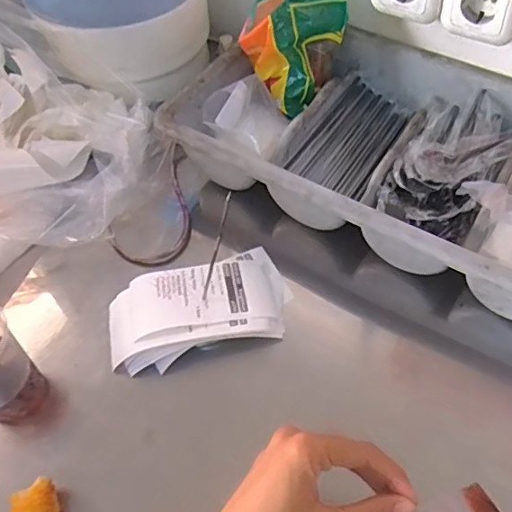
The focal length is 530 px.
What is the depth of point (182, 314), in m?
0.514
